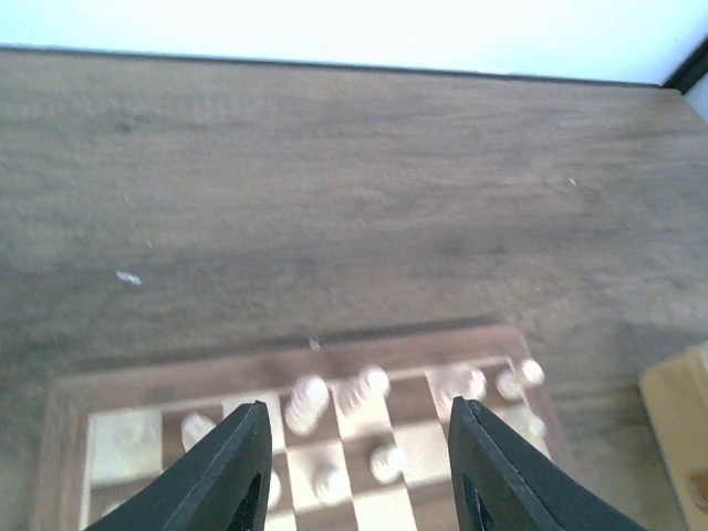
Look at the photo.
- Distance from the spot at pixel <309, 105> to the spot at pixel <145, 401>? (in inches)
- Around 12.2 inches, point to point.
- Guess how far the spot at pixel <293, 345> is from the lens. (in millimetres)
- About 289 millimetres.
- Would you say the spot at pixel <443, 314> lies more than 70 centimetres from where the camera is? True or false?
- False
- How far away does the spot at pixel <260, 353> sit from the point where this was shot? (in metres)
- I'd estimate 0.281 metres.
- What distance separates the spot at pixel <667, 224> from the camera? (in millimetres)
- That's 458 millimetres.
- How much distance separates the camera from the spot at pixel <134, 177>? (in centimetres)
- Close to 33.0 centimetres.
